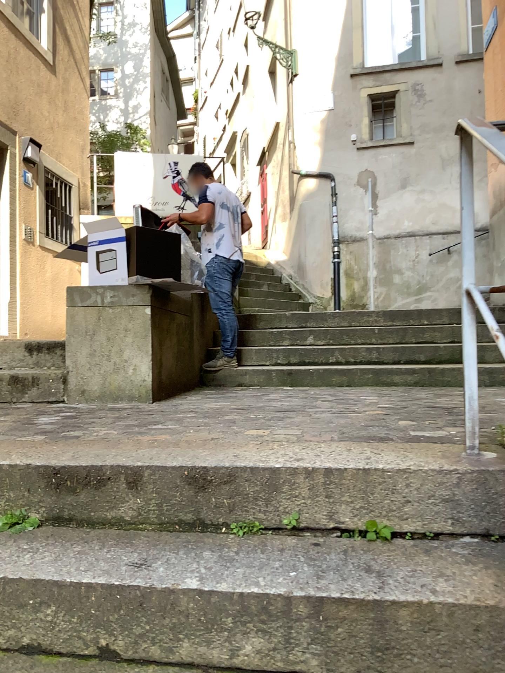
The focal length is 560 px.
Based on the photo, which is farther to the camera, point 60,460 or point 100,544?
point 60,460

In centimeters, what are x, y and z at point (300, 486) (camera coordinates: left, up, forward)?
(-12, -39, 144)

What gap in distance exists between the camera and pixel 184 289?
10.7ft

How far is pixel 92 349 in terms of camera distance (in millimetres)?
3145

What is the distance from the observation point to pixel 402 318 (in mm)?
4879

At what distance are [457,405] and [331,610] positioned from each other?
1.63 metres

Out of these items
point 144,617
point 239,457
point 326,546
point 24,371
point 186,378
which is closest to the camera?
point 144,617

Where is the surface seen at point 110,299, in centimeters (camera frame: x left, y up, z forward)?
(80, 19, 313)

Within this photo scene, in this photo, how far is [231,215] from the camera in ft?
14.6

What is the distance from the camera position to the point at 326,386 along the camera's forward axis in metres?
3.86

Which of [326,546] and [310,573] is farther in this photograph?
[326,546]

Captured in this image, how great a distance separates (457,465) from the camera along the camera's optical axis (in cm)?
138

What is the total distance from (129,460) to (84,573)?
36 centimetres

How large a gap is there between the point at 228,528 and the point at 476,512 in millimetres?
620

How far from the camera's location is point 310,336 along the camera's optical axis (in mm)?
4781

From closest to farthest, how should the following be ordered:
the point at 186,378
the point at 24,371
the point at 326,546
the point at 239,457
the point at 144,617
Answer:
the point at 144,617
the point at 326,546
the point at 239,457
the point at 24,371
the point at 186,378

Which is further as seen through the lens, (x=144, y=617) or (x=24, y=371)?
(x=24, y=371)

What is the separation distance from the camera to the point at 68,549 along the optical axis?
4.46 ft

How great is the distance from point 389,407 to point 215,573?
151 cm

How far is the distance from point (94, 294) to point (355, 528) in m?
2.19

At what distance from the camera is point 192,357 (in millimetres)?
4043

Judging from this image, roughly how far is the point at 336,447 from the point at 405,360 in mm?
2773

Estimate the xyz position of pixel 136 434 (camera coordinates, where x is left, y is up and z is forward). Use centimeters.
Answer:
(41, -34, 195)
